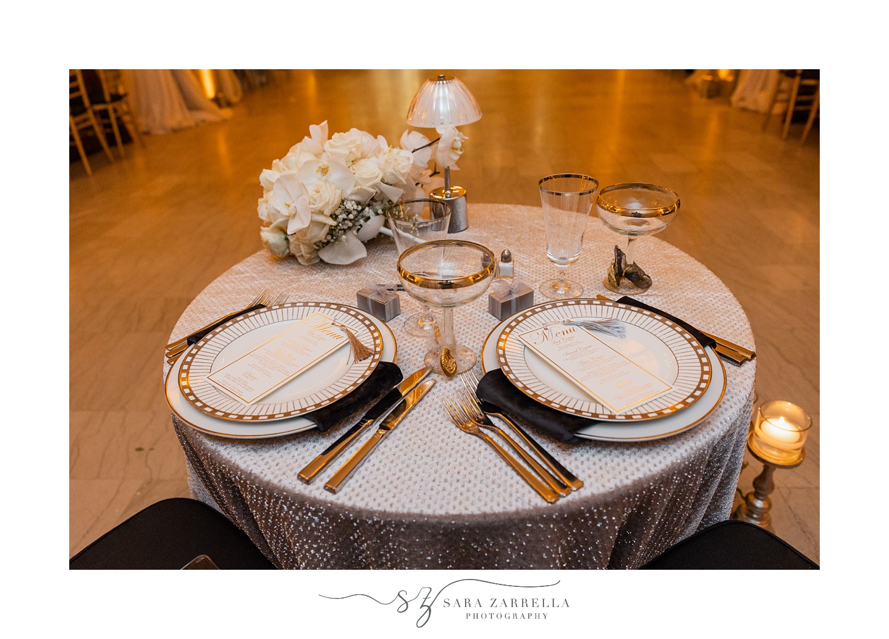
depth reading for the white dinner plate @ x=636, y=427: 2.9 feet
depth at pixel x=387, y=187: 4.3 feet
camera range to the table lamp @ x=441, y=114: 4.6 feet
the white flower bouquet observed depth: 4.1 feet
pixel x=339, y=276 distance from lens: 4.3 feet
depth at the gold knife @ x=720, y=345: 3.5 feet
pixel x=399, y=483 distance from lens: 2.9 feet
